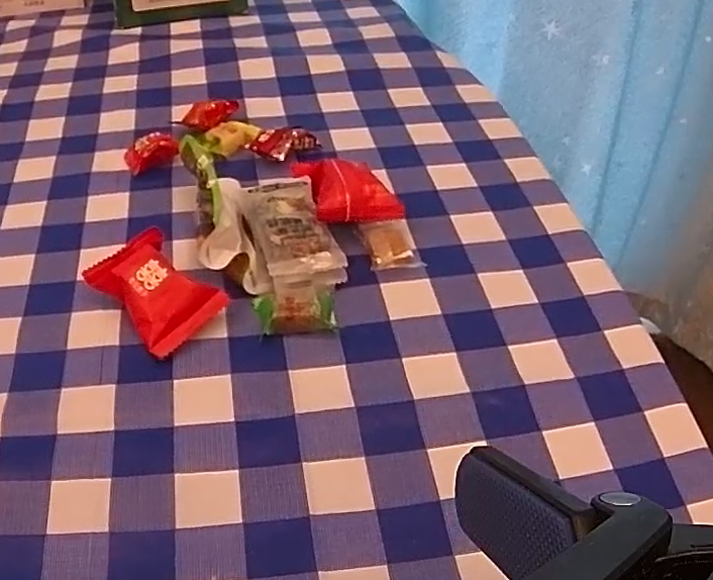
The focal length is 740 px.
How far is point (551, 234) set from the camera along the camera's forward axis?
0.449 m

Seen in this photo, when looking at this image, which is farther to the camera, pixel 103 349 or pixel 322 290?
pixel 322 290

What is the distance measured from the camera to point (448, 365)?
0.371 m

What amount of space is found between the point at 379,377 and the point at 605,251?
3.336ft

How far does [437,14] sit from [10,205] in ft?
2.410

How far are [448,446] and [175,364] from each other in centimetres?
13.8

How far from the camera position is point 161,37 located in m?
0.637

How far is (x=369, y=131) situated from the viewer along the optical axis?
0.532 meters

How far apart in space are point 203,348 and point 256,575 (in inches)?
5.05

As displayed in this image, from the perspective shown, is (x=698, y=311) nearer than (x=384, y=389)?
No

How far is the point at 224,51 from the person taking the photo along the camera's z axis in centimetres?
60.2

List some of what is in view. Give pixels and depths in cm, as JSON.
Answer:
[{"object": "red packet", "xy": [157, 289], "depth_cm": 36.9}]

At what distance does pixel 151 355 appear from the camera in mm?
365

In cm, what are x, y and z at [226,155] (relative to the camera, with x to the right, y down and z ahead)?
(-8.6, -9.1, 50.0)

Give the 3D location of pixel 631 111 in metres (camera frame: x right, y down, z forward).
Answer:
(0.422, -0.260, 1.065)

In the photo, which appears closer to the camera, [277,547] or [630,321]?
[277,547]

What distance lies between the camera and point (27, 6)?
0.689 metres

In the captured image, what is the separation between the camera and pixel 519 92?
1.062 meters
